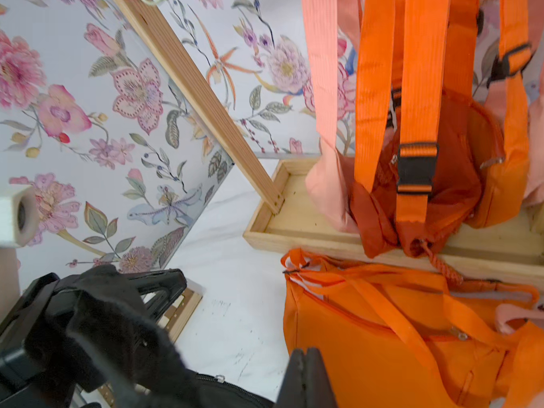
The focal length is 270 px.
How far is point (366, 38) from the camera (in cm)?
26.0
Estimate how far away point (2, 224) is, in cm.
14.1
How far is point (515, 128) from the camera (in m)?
0.26
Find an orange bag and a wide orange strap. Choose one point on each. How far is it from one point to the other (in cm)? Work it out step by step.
Orange bag: pixel (407, 202), depth ≈ 34.1 cm
Wide orange strap: pixel (375, 56), depth ≈ 26.9 cm
Gap in the image plane ≈ 14.7 cm
Depth gap = 34.1 - 26.9 = 7.2 cm
Straight-line distance = sqrt(gap in the image plane^2 + depth gap^2) = sqrt(14.7^2 + 7.2^2) = 16.4 cm
